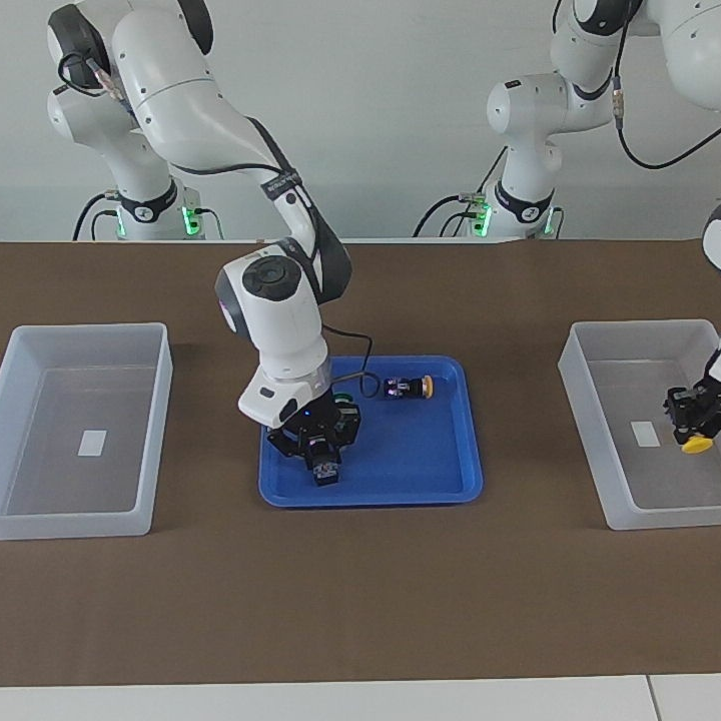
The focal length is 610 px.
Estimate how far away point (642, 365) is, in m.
1.074
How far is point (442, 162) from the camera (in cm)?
186.2
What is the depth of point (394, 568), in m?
0.864
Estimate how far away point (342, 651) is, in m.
0.798
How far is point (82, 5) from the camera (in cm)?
75.7
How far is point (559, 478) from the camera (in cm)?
95.2
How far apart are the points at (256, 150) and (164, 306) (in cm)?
47.2
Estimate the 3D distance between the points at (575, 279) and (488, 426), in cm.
38.5
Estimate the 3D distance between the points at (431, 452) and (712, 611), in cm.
43.7
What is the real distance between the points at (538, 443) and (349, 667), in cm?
44.8
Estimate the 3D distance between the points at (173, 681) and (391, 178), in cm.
153.6
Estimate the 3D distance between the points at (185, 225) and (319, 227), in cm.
70.7
